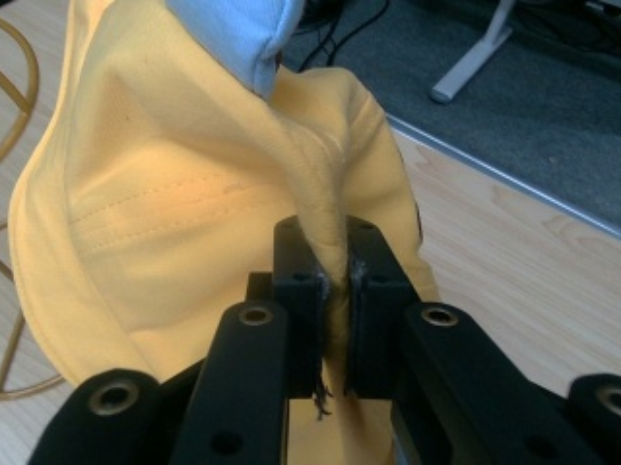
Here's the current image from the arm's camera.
Which of the two, the surface at <160, 297> or the surface at <445, 41>, is further from the camera? the surface at <445, 41>
Nearer to camera: the surface at <99, 181>, or the surface at <577, 72>? the surface at <99, 181>
Please tell me the depth of the surface at <453, 256> as seen from the camera. Say it as you would aloud. thirty-six centimetres
What is the direct line distance between the surface at <160, 297> and the surface at <445, 41>? Say it as you would aloud. one hundred sixty-two centimetres
Quick one: depth of the surface at <458, 62>? Say it as you would aloud. one hundred forty centimetres
Tell me if the surface at <431, 55> is nearer to the camera than 300 centimetres. yes
